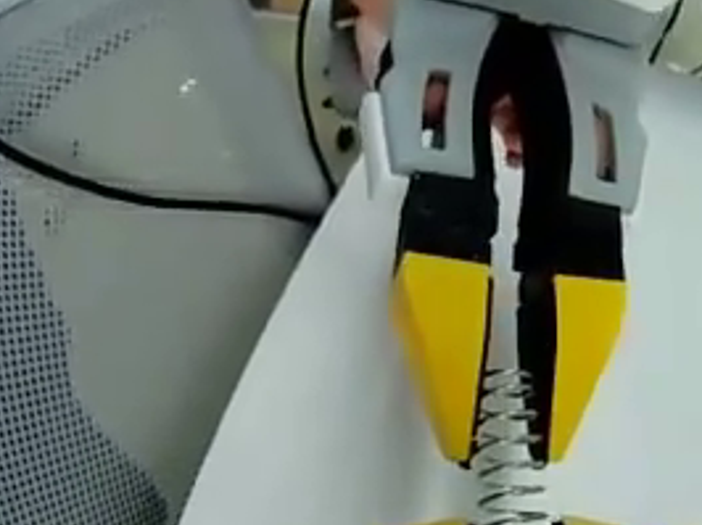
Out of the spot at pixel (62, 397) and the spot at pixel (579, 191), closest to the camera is the spot at pixel (579, 191).
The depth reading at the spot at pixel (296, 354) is 26 centimeters.
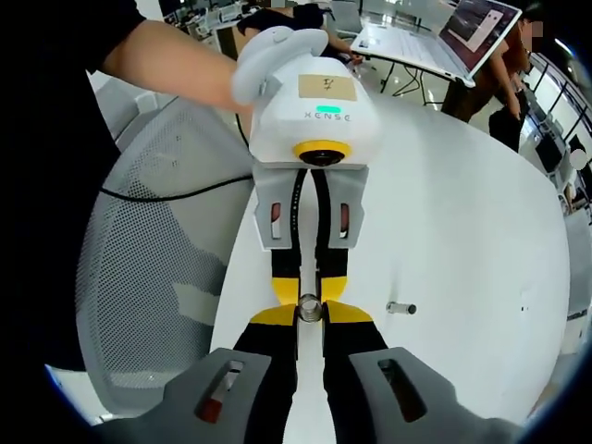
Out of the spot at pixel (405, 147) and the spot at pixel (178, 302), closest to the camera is the spot at pixel (178, 302).
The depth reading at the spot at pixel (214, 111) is 22 centimeters.
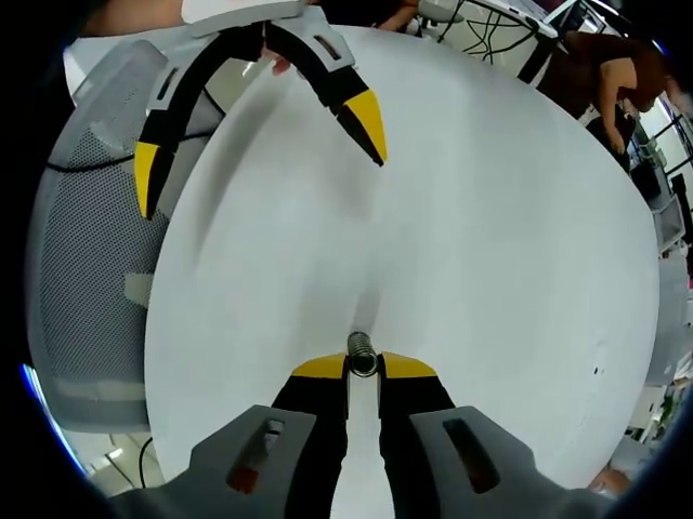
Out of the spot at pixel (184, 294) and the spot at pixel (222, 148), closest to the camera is the spot at pixel (184, 294).
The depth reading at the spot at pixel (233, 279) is 17 centimeters.
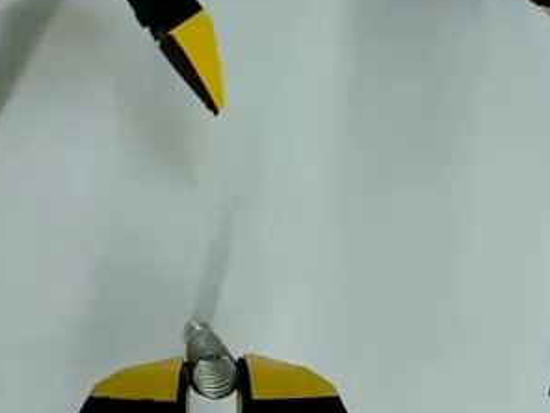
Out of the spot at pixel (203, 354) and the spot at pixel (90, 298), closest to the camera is the spot at pixel (203, 354).
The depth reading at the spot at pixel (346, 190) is 27 centimeters.
